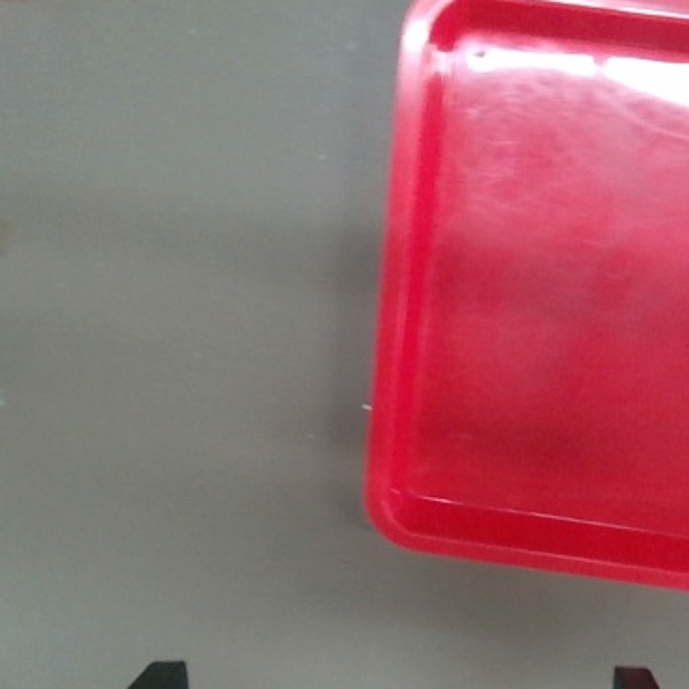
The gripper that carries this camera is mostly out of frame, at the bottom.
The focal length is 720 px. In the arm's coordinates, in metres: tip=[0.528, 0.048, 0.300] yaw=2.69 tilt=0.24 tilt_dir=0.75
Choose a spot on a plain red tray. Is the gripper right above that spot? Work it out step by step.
Plain red tray: pixel (647, 179)
Where the gripper would land: (476, 353)
Gap right in the image ≈ 0.096 m
Gap up in the image ≈ 0.102 m
Image right, in the arm's axes = (cos(yaw), sin(yaw)) = (cos(2.69), sin(2.69)) = (-0.900, 0.436)
Image up, in the arm's axes = (-sin(yaw), cos(yaw)) = (-0.436, -0.900)
Move = gap right × image right + gap up × image up = 0.096 × (-0.900, 0.436) + 0.102 × (-0.436, -0.900) = (-0.131, -0.050) m
Goal = tip + move = (0.528, 0.048) + (-0.131, -0.050) = (0.397, -0.002) m
Distance to move = √((-0.131)² + (-0.050)²) = 0.140 m
Lined up (within 0.02 m)? 0.140 ≥ 0.02, so no
